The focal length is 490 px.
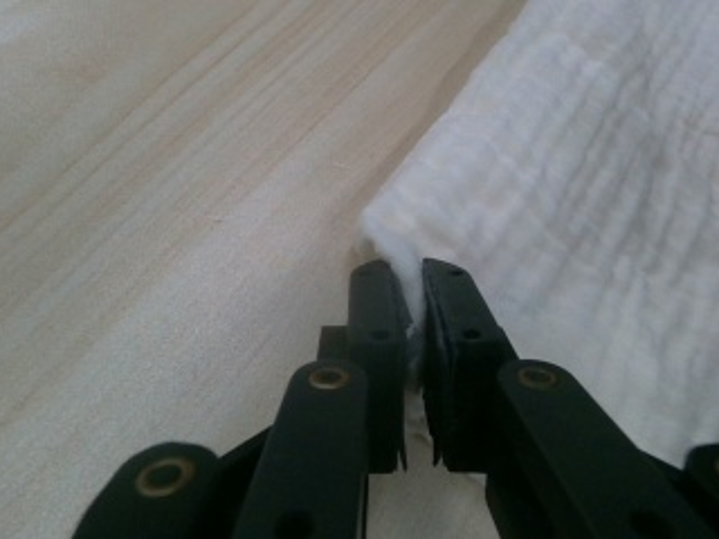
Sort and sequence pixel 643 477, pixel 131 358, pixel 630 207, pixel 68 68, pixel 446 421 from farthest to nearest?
pixel 630 207
pixel 68 68
pixel 131 358
pixel 446 421
pixel 643 477

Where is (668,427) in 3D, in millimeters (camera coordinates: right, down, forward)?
(64, 33, 100)

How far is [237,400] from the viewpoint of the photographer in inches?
4.02

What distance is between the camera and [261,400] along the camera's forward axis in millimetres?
103

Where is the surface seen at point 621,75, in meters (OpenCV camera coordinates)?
(0.084, -0.063, 0.156)

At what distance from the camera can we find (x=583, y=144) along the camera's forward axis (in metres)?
0.14

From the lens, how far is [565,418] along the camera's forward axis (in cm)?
6.1

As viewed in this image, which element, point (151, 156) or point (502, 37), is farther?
point (502, 37)

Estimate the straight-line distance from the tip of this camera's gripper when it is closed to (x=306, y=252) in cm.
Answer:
2.6

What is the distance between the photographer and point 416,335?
92 millimetres

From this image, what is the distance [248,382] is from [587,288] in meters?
0.08

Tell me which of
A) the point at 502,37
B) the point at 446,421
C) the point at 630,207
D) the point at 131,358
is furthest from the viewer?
the point at 502,37

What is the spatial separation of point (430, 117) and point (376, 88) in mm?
18

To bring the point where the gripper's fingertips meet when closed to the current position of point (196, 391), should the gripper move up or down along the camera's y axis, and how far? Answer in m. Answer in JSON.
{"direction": "down", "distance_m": 0.018}

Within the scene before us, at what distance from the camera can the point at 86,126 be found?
117 millimetres

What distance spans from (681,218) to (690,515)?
0.407ft

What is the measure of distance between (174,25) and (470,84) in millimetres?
85

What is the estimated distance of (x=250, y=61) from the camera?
0.14m

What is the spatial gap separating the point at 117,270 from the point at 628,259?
123 mm

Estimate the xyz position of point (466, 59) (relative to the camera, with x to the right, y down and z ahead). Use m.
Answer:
(0.034, -0.068, 0.157)

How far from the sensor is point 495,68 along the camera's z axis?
0.14 meters

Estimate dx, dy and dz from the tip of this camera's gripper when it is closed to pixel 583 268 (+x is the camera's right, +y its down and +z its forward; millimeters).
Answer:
(43, -8, 2)

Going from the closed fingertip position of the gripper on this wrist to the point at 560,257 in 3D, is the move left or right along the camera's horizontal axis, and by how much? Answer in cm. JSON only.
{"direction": "right", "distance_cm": 3.7}

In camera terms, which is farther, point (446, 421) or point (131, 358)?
point (131, 358)

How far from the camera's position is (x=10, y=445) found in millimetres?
90

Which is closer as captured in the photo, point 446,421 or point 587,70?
point 446,421

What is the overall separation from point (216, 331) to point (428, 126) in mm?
83
